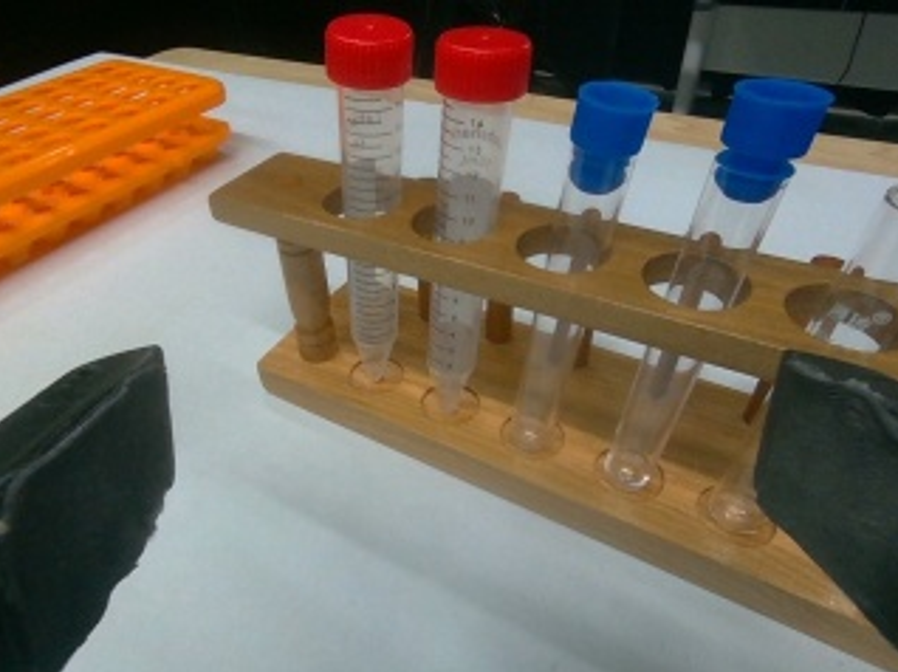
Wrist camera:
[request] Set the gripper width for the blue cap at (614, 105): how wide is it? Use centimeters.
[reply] 1.5 centimeters
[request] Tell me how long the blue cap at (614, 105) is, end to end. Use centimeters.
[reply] 2.3 centimeters
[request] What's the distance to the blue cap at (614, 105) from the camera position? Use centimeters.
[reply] 12.2 centimeters
